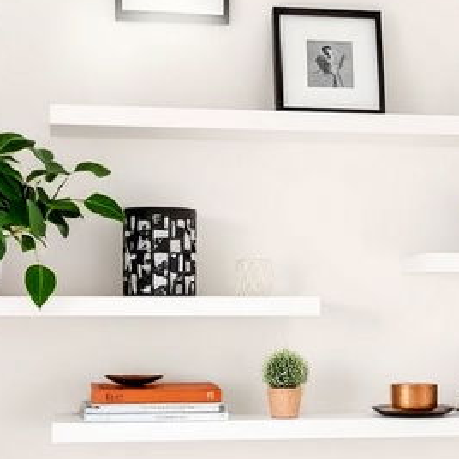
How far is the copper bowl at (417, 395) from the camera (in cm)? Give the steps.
Edges: (390, 397), (438, 397)
Actual size ≈ 10.6 cm
Size in the image = 438 - 390 = 48 px
Focal length ≈ 1340 px
Distance from the camera = focal length * actual size / size in the image = 1340 * 10.6 / 48 = 295.9 cm
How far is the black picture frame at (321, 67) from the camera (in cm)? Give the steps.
Edges: (273, 60), (383, 60)
Actual size ≈ 25.1 cm
Size in the image = 383 - 273 = 110 px
Distance from the camera = focal length * actual size / size in the image = 1340 * 25.1 / 110 = 305.8 cm
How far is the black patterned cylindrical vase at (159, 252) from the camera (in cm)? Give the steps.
Edges: (159, 207), (159, 297)
Actual size ≈ 19.4 cm
Size in the image = 297 - 207 = 90 px
Distance from the camera = focal length * actual size / size in the image = 1340 * 19.4 / 90 = 288.8 cm
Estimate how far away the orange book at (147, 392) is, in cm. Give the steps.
Edges: (88, 393), (222, 392)
Actual size ≈ 28.7 cm
Size in the image = sqrt((222 - 88)^2 + (393 - 392)^2) = 134 px
Distance from the camera = focal length * actual size / size in the image = 1340 * 28.7 / 134 = 287.0 cm
